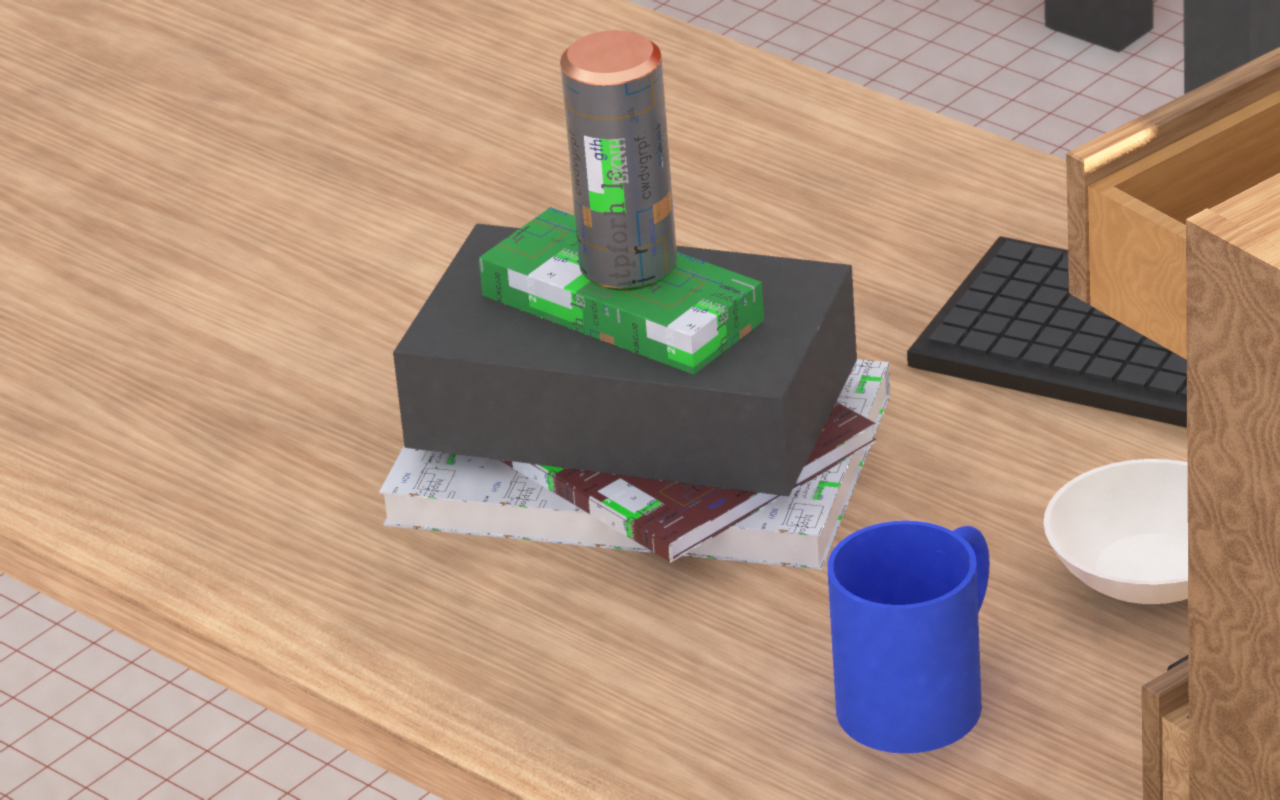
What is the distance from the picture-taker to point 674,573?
2427mm

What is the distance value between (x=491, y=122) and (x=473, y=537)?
0.444m

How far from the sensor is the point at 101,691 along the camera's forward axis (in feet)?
12.495

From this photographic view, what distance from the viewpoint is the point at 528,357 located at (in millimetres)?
2432

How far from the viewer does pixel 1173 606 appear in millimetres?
2371

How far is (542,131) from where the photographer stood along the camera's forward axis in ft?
9.260

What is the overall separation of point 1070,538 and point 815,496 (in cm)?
14.0

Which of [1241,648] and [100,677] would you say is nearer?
[1241,648]

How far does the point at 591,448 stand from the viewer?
2.441 m

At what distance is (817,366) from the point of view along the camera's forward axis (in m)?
2.441

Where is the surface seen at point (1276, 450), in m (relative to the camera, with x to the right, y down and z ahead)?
(0.277, 0.022, 1.979)

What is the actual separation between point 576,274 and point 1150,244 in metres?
0.495

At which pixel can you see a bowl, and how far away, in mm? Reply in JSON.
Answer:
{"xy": [1125, 529], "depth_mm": 2420}

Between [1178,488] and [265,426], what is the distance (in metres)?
0.522

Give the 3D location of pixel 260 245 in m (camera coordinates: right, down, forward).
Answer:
(-0.228, -0.093, 2.735)

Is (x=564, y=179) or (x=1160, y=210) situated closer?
(x=1160, y=210)

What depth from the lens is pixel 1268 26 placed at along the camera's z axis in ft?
12.418

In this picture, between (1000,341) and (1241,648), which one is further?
(1000,341)
